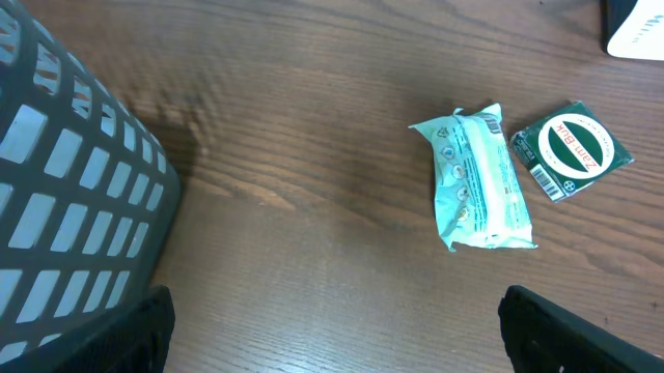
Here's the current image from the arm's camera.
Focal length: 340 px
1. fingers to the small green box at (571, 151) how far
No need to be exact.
approx. 10in
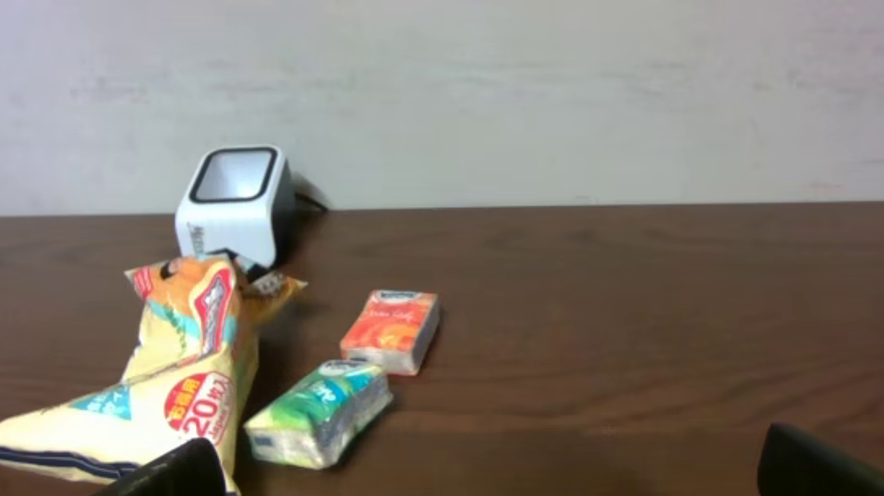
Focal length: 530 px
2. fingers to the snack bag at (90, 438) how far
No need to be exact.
approx. 10in
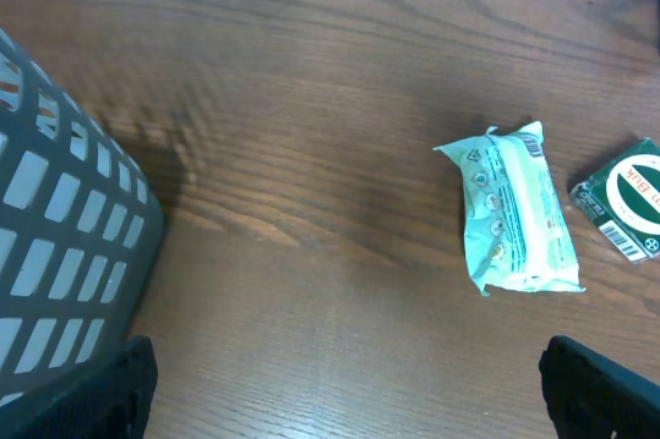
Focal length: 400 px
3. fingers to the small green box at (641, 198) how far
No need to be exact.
approx. 10in
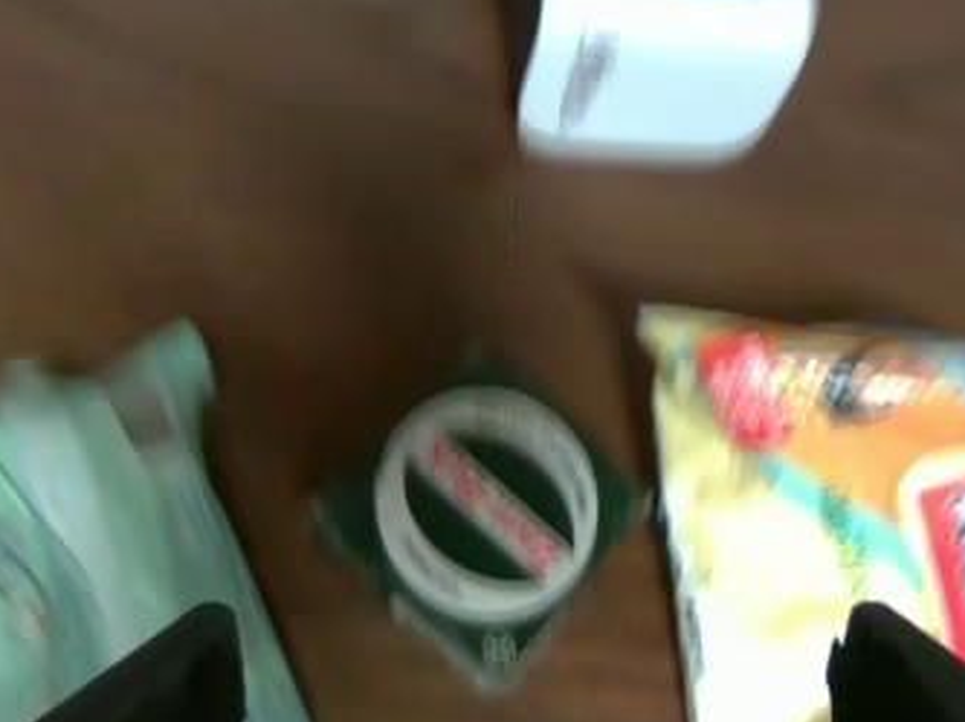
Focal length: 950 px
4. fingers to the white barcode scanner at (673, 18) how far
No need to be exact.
approx. 9in
